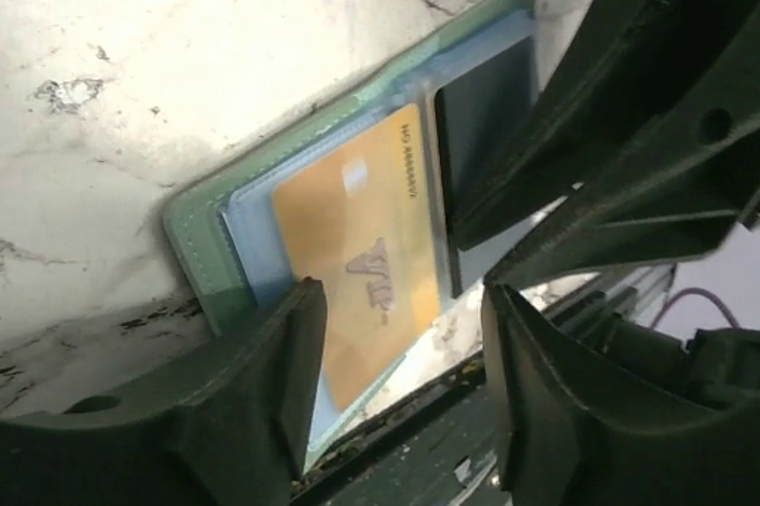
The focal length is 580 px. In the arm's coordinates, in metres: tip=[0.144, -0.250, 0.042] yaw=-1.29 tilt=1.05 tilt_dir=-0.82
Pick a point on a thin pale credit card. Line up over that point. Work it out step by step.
Thin pale credit card: at (353, 214)
Spot straight below the gripper: (336, 271)
Error right in the image: about 0.008 m
Error up in the image: about 0.014 m
Image right, in the arm's axes = (cos(yaw), sin(yaw)) = (cos(-1.29), sin(-1.29)) = (0.277, -0.961)
Image up, in the arm's axes = (-sin(yaw), cos(yaw)) = (0.961, 0.277)
Move = error right * image right + error up * image up = 0.008 * (0.277, -0.961) + 0.014 * (0.961, 0.277) = (0.016, -0.004) m
Goal = tip + move = (0.144, -0.250) + (0.016, -0.004) = (0.160, -0.254) m
Length of the move = sqrt(0.016^2 + (-0.004)^2) = 0.016 m
Lined up before the move (within 0.02 m)? 0.016 < 0.02, so yes
